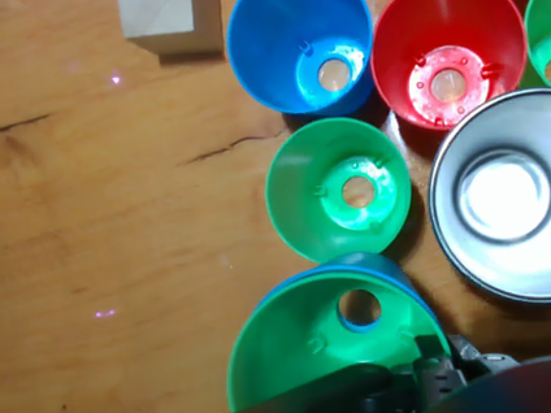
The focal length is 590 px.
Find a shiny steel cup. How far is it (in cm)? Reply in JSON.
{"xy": [545, 185], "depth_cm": 37.4}
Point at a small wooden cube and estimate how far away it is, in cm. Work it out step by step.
Position in the image: (169, 5)
Endpoints: (121, 16), (220, 16)
Span in the image = 220 − 121 = 99 px
Actual span ≈ 6.3 cm
Distance from the camera = focal length × actual span ÷ span in the image = 590 × 6.3 ÷ 99 = 37.5 cm
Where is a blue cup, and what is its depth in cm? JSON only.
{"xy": [302, 22], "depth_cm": 36.3}
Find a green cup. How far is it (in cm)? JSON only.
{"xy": [339, 151], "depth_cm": 37.4}
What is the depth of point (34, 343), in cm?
43.1
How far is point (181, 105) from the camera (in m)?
0.409
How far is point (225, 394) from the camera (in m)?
0.412
